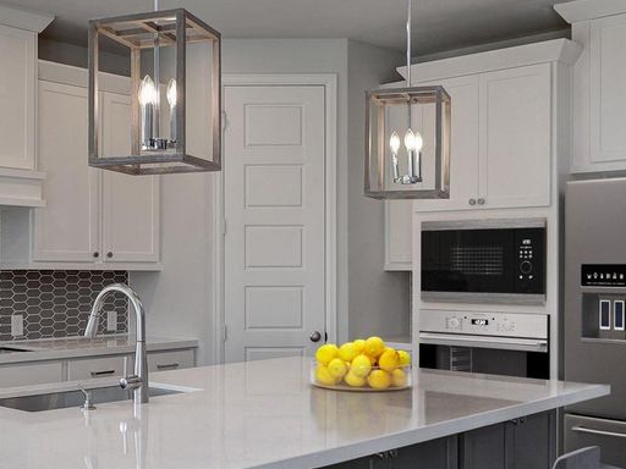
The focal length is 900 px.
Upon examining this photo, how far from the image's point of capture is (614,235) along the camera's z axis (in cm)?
440

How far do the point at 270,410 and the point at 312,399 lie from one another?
272 millimetres

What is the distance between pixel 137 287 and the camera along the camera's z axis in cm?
559

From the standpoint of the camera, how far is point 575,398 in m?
3.11

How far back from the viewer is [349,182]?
5.34 metres

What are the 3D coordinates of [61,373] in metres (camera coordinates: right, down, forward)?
(-1.29, 0.71, 4.50)

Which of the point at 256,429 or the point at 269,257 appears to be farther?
the point at 269,257

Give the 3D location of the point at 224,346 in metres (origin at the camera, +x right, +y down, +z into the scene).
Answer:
(-0.52, 0.66, 5.25)

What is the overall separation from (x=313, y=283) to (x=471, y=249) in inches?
36.5

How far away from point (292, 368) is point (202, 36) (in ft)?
6.02

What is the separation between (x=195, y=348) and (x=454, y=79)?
210 centimetres

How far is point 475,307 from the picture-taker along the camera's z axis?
4912 mm

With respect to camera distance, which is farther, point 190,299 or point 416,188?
point 190,299

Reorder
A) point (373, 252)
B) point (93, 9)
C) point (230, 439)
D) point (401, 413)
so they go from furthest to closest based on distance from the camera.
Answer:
point (373, 252) > point (93, 9) > point (401, 413) > point (230, 439)

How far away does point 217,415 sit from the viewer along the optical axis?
8.11 feet

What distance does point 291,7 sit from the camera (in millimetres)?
4742

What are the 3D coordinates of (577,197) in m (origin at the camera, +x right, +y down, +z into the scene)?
(1.25, -0.17, 4.51)

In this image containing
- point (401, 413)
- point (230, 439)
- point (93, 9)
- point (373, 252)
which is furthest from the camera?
point (373, 252)

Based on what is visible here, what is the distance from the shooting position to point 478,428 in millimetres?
2945

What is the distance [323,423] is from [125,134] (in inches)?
36.7

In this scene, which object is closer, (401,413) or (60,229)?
(401,413)

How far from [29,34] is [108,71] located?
0.79 meters

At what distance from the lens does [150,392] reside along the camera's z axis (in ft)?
9.89
